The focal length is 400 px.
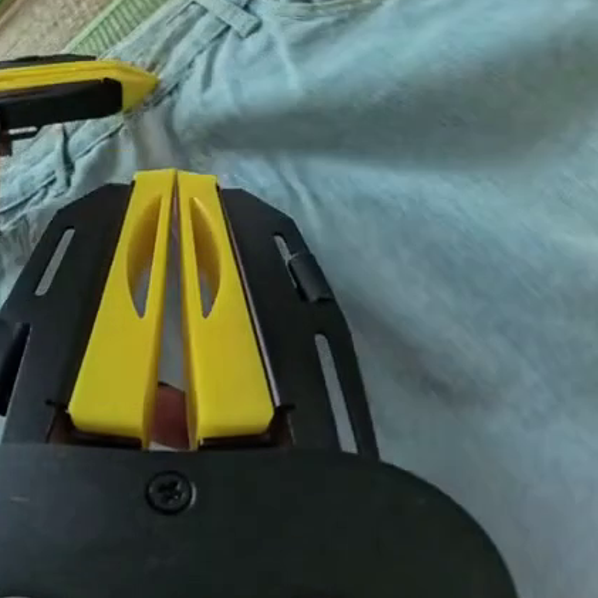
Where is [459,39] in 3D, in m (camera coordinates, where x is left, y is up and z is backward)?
(-0.106, 0.140, -0.198)

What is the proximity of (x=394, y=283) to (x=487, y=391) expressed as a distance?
0.248ft

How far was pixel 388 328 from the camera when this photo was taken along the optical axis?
0.709 ft

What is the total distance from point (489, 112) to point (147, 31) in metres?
0.308

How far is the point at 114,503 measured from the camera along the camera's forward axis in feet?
0.158

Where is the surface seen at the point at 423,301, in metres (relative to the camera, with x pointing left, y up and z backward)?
(-0.066, -0.004, -0.213)

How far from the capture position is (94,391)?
2.47 inches

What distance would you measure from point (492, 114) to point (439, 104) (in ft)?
0.101

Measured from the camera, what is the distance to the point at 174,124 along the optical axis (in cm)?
25.7

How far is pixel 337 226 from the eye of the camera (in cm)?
22.4

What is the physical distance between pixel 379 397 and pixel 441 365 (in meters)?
0.035

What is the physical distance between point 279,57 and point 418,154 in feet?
0.363

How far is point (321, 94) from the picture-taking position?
222 mm

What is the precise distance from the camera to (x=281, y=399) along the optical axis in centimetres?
7.3

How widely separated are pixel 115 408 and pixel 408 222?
0.190 metres

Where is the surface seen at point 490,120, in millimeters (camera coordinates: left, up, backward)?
(-113, 89, -201)

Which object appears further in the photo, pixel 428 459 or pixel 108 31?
pixel 108 31

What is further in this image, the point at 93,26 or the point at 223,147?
the point at 93,26

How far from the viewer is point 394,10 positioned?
214 mm

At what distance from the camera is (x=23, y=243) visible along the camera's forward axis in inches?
11.93

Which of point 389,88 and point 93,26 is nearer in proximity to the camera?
point 389,88
